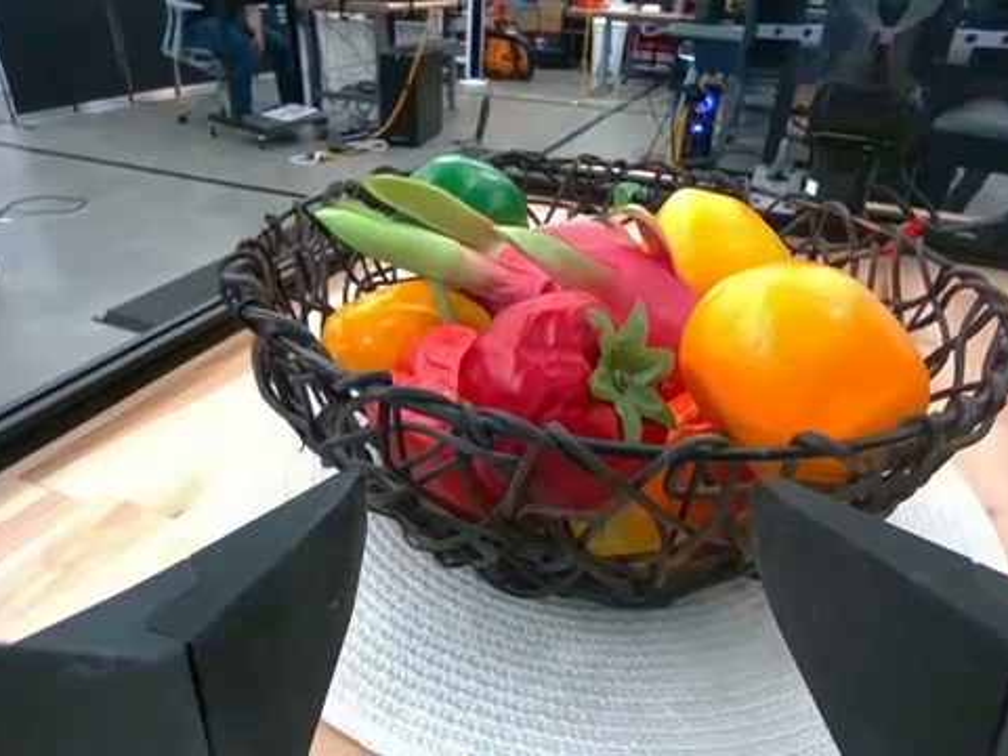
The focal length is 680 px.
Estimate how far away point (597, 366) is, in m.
0.20
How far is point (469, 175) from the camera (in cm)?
30.7
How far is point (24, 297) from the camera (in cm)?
214.5
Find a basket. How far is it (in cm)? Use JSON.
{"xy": [355, 416], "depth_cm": 20.8}
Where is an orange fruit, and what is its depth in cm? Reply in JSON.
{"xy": [799, 353], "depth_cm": 19.5}
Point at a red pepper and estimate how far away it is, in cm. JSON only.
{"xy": [565, 370], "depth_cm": 19.3}
